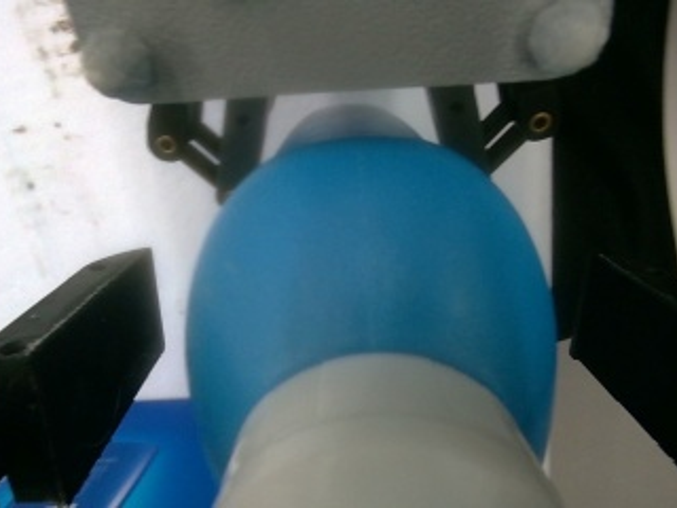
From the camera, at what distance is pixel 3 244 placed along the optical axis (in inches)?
10.74

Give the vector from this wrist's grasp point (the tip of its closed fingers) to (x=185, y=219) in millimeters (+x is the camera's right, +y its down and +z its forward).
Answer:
(-94, -28, 148)

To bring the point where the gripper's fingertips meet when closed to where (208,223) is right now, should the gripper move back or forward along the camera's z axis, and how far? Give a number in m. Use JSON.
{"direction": "forward", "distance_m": 0.148}

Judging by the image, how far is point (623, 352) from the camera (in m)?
0.09

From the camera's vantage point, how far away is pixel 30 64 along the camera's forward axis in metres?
0.24

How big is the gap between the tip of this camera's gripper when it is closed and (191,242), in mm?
178

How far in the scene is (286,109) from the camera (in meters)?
0.24

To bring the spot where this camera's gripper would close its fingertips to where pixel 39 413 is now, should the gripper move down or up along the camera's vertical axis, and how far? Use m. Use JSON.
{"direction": "down", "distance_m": 0.018}

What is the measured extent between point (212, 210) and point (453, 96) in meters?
0.19

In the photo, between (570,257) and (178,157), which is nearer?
(178,157)

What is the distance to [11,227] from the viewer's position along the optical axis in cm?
26.9

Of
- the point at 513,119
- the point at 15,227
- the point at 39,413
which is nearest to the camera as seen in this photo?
the point at 39,413

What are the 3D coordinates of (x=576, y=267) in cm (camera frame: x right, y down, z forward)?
(13.7, 0.8, 26.9)

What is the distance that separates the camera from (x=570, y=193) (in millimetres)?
255

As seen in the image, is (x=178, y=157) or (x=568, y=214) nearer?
(x=178, y=157)

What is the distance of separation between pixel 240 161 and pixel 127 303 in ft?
0.14

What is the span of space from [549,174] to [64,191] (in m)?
0.27

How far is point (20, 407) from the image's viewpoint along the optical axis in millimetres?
69

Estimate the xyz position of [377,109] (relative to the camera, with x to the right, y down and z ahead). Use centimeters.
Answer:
(2.0, -7.4, 23.6)

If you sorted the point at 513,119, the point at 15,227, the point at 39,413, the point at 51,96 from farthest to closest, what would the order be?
the point at 15,227 → the point at 51,96 → the point at 513,119 → the point at 39,413

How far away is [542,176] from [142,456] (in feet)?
0.87

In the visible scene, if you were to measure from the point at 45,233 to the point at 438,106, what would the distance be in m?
0.26

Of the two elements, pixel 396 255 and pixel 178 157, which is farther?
pixel 178 157

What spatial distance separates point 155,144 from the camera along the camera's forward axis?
0.342ft

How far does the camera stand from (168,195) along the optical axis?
0.847 ft

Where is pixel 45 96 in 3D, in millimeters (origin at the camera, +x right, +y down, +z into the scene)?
(-161, -86, 244)

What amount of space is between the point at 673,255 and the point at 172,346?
34.0 centimetres
